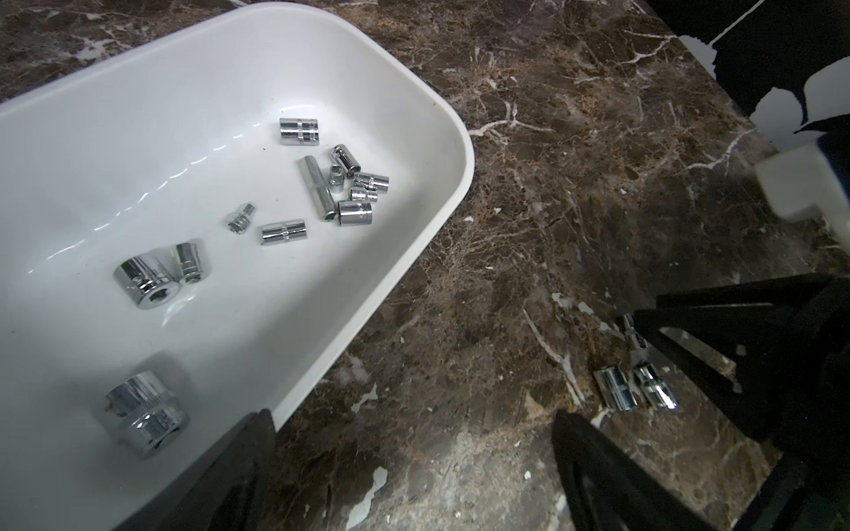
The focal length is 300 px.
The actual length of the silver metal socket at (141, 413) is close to 0.032 m.
